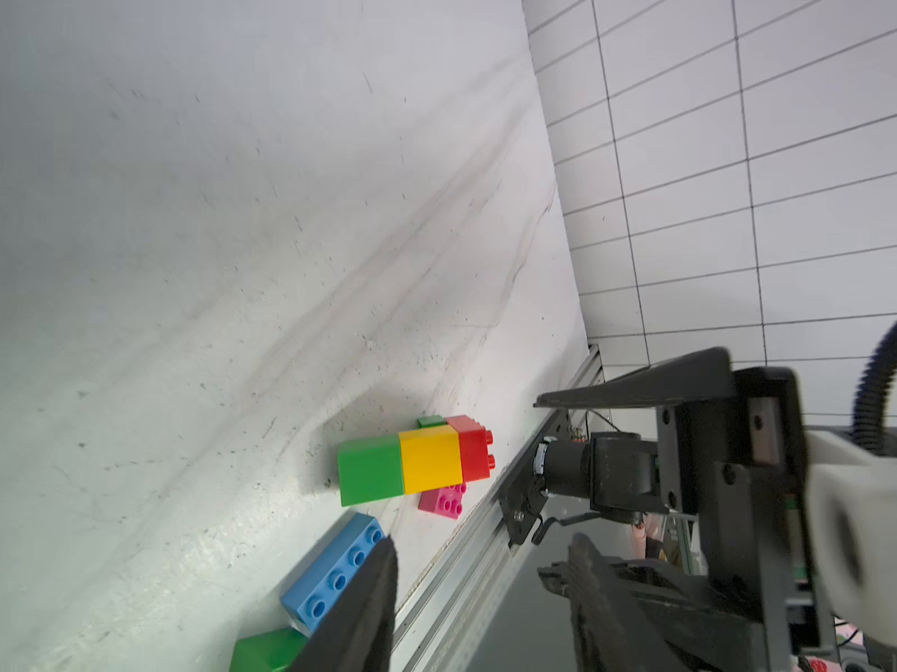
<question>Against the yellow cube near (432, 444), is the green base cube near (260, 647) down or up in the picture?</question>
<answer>Down</answer>
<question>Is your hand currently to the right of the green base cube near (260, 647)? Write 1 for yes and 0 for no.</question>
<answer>1</answer>
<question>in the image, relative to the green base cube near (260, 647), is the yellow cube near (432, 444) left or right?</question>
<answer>Right</answer>
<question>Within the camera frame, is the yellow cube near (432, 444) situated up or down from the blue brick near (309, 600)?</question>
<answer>Up</answer>
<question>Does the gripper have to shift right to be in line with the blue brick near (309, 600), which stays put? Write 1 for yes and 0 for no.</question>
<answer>0</answer>
